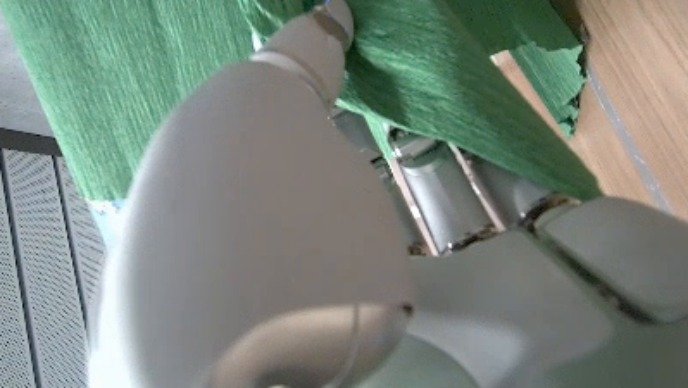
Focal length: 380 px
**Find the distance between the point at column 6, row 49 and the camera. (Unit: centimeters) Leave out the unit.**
109.5

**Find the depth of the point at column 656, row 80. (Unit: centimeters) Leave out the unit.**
25.6

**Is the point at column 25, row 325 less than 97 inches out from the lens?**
yep

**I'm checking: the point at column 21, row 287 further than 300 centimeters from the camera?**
nope

